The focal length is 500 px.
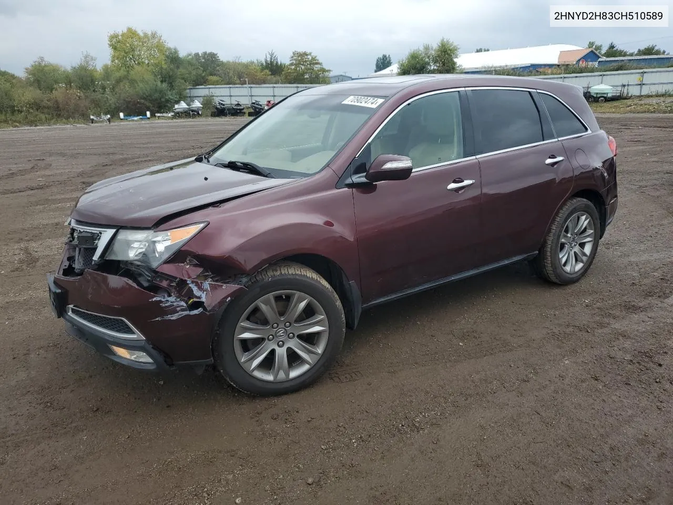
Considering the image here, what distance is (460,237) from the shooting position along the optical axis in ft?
12.6

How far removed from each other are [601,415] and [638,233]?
4343 mm

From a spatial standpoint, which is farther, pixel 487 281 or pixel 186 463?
pixel 487 281

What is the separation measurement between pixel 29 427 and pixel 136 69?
238 ft

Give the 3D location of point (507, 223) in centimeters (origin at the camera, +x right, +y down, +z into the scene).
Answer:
(141, -24, 412)

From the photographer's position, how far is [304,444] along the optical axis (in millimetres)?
2752

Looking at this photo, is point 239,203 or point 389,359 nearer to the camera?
point 239,203

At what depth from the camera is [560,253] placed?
468 centimetres

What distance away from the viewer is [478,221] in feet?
12.8

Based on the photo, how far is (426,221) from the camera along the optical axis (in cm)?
360

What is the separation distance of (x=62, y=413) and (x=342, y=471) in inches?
69.6

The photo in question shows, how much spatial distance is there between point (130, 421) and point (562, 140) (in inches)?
163

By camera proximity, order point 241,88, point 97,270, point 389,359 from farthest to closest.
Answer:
point 241,88, point 389,359, point 97,270

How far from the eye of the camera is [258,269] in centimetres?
293

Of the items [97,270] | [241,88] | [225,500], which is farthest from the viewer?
[241,88]

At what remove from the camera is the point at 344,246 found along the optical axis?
10.6 feet

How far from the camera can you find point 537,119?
4.46 metres

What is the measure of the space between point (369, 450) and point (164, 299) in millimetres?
1382

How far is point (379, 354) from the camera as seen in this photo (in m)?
3.68

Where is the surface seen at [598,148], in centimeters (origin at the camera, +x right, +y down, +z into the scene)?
(250, -99, 480)

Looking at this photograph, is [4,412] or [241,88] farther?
[241,88]

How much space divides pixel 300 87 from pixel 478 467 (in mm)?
51066

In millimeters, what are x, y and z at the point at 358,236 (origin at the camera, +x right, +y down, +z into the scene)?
(147, -105, 3297)
